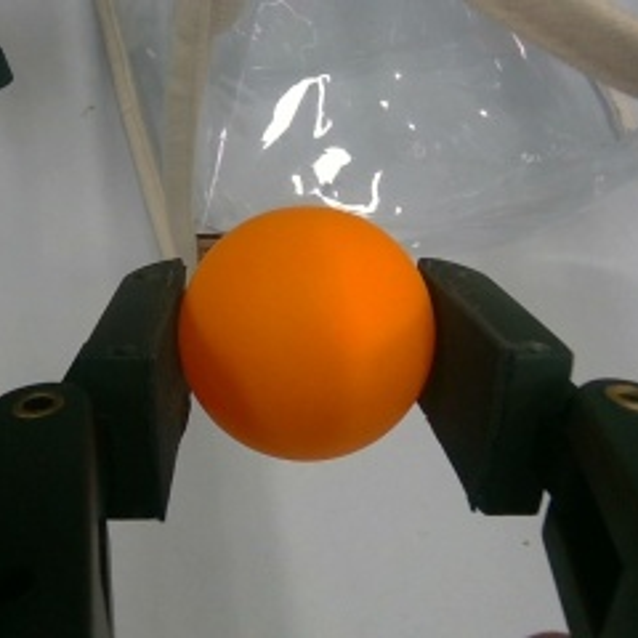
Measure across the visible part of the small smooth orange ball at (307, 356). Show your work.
Real span ≈ 4.2 cm
Endpoints: (307, 208), (307, 458)
Apparent span = 458 − 208 = 250 px
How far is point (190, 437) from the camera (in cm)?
27.6
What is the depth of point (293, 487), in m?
0.27
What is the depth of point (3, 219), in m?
0.30
